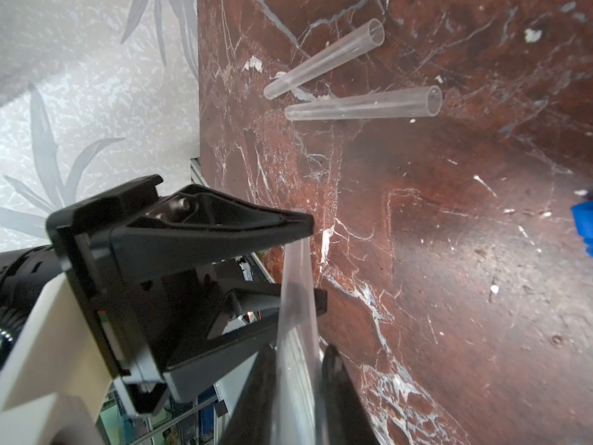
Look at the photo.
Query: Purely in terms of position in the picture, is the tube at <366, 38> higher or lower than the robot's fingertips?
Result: Higher
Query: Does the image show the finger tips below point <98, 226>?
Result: Yes
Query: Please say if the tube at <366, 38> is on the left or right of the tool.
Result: Right
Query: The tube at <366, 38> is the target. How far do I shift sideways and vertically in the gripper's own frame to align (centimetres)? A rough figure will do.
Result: 4 cm to the right, then 9 cm up
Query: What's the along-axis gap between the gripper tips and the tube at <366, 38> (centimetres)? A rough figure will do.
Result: 14 cm
